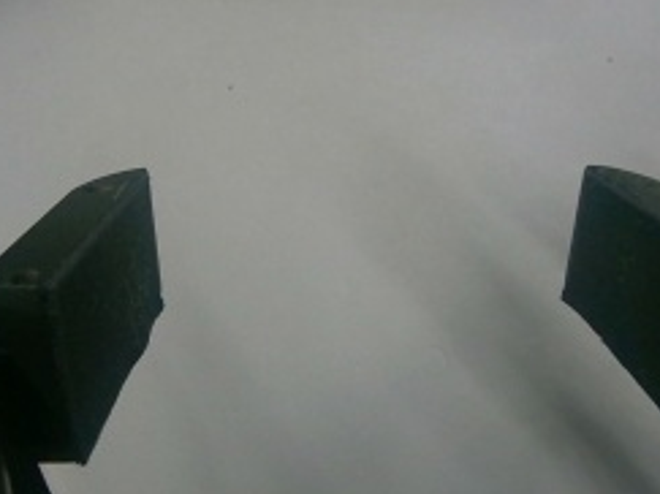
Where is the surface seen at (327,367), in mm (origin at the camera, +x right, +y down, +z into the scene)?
(-1, 30, 148)

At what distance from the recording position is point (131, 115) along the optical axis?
201mm

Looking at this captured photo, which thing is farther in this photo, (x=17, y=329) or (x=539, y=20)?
(x=539, y=20)

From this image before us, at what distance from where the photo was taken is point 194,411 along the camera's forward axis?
156 mm

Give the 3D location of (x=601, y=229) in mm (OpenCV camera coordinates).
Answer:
(43, -3, 94)

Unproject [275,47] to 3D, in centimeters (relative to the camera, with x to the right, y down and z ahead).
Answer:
(-1.8, -6.5, 19.0)

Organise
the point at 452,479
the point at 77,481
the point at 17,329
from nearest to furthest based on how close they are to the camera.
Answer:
the point at 17,329
the point at 452,479
the point at 77,481

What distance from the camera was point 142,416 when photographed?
16.1 cm

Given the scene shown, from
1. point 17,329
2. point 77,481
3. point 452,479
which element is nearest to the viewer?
point 17,329

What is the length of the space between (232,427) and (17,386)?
0.283 ft

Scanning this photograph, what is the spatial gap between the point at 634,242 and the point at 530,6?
10.4 centimetres

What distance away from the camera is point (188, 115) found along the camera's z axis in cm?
19.2

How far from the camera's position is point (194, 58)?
20.1 cm

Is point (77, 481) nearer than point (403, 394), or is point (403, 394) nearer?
point (403, 394)

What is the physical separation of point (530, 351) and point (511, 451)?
2.2 cm

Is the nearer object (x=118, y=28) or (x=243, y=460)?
(x=243, y=460)

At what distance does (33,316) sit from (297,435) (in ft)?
0.295

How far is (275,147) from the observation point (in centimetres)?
17.7

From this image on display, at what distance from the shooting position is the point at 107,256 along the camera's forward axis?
82 mm

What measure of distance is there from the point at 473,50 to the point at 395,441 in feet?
0.352

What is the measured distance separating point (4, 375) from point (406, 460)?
9.1 centimetres

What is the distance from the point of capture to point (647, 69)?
0.482 ft

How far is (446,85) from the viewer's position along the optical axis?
164 mm
